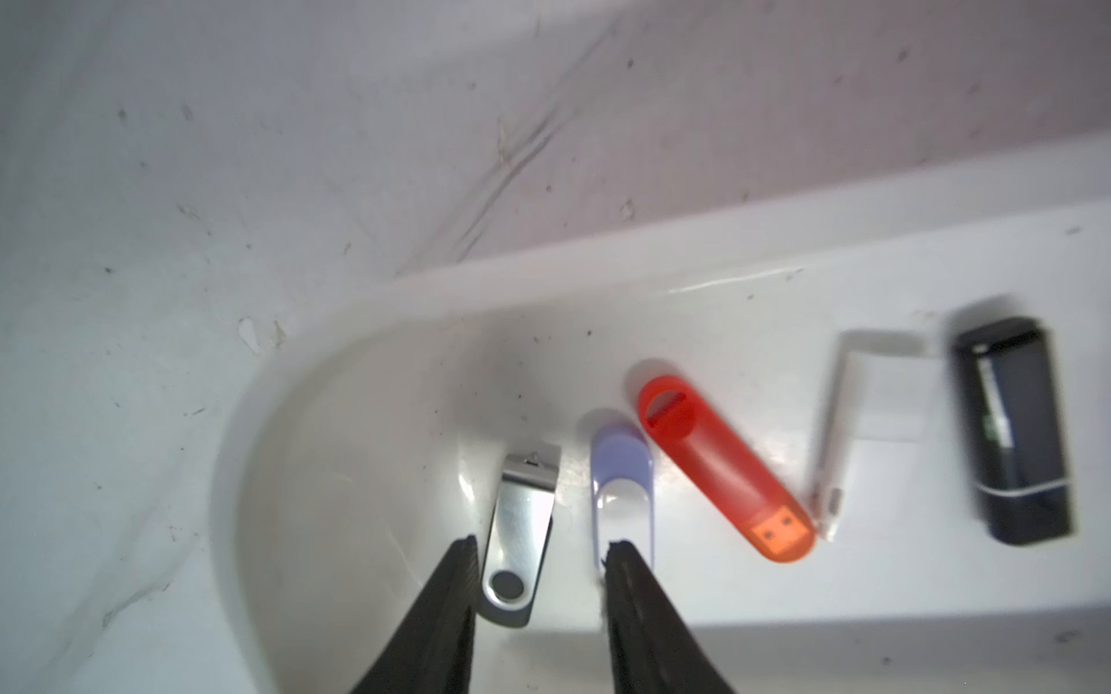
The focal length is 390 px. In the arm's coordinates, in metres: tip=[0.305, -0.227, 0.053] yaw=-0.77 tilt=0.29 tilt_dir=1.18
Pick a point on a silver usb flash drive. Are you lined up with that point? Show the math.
Silver usb flash drive: pixel (521, 529)
Going straight down, the gripper lands at: (559, 495)
Offset right in the picture ≈ -0.011 m
Offset up in the picture ≈ -0.011 m
Picture right, in the arm's axes = (cos(yaw), sin(yaw)) = (cos(-0.77), sin(-0.77)) = (0.718, -0.696)
Picture up, in the arm's axes = (-sin(yaw), cos(yaw)) = (0.696, 0.718)
Move = offset right × picture right + offset up × picture up = -0.011 × (0.718, -0.696) + (-0.011) × (0.696, 0.718) = (-0.016, 0.000) m
New position = tip + move = (0.305, -0.227) + (-0.016, 0.000) = (0.289, -0.227) m
Length of the move = √((-0.016)² + 0.000²) = 0.016 m
Lined up (within 0.02 m)? 0.016 < 0.02, so yes
